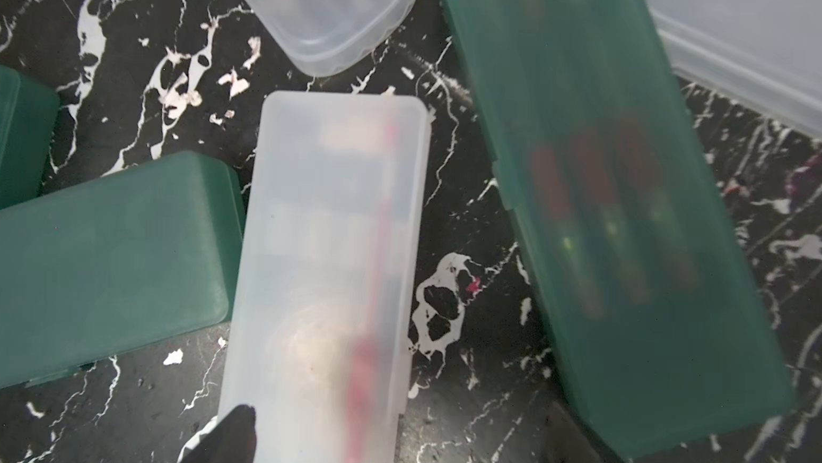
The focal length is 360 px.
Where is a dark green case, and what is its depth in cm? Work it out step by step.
Location: (613, 172)
Edge pixels: (509, 214), (699, 141)
Apparent size = √((699 − 509)² + (214 − 141)²) = 204 px
Actual size ≈ 7.5 cm
Distance = focal length × actual size ÷ apparent size = 360 × 7.5 ÷ 204 = 13.2 cm
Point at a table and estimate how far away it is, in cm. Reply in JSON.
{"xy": [44, 8], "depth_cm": 18.7}
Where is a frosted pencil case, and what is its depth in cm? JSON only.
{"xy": [326, 256], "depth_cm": 13.5}
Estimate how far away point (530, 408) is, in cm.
14.9
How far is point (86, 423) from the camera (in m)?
0.166
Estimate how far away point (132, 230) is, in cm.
14.6
